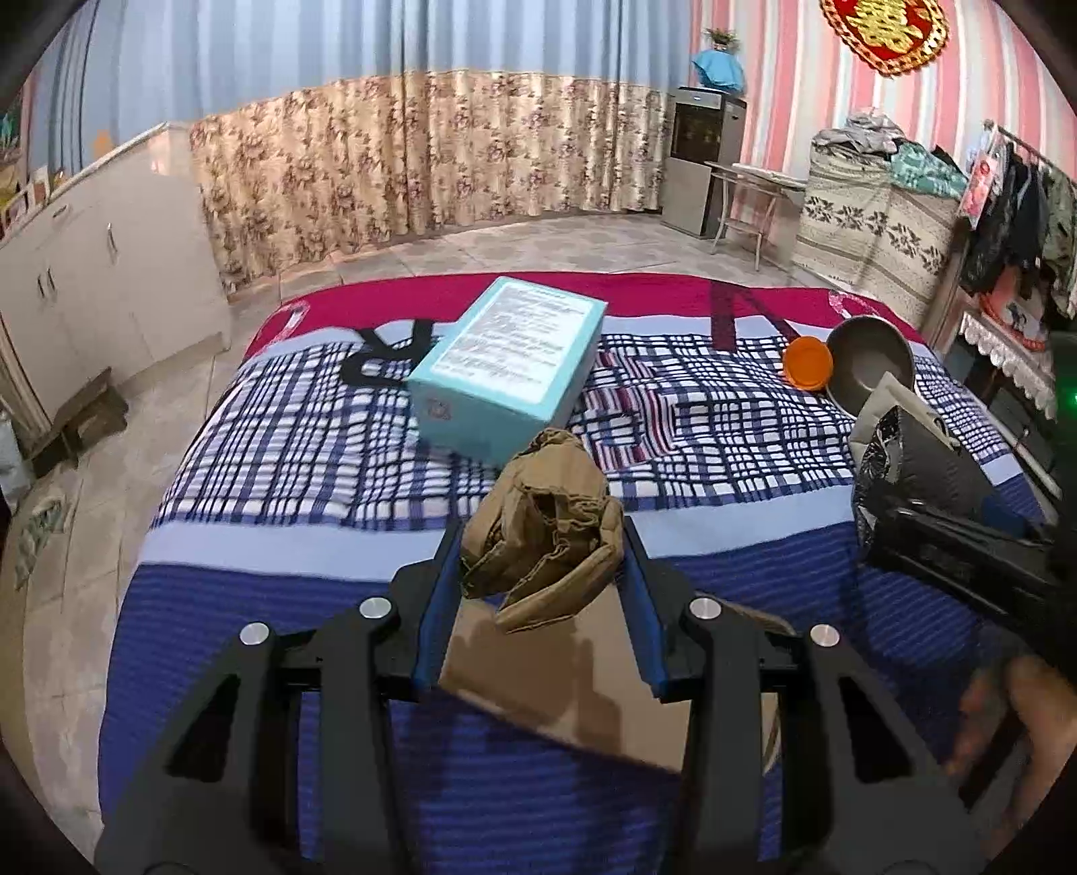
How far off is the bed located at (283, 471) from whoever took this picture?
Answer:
192 millimetres.
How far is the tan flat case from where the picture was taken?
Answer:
138 millimetres.
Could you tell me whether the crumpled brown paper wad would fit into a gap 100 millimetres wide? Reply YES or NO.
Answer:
YES.
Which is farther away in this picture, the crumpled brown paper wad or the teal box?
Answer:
The teal box.
